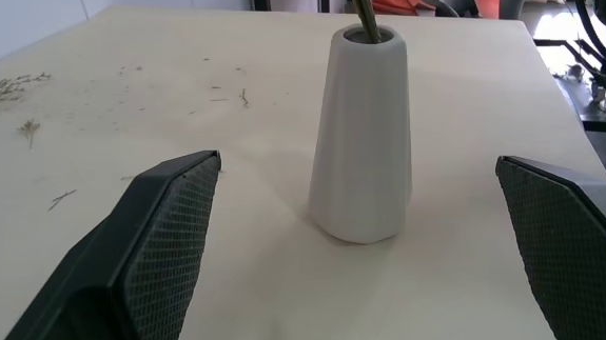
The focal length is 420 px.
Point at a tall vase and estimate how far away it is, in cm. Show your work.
Position in the image: (359, 186)
Edges: (353, 241), (383, 27)
Apparent size = sqrt((383 - 353)^2 + (241 - 27)^2) = 216 px
Real size: about 14.0 cm
Distance from the camera = focal length * real size / apparent size = 420 * 14.0 / 216 = 27.2 cm
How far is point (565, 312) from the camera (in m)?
0.07
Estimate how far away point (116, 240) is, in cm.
6.3
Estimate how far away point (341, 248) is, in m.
0.28
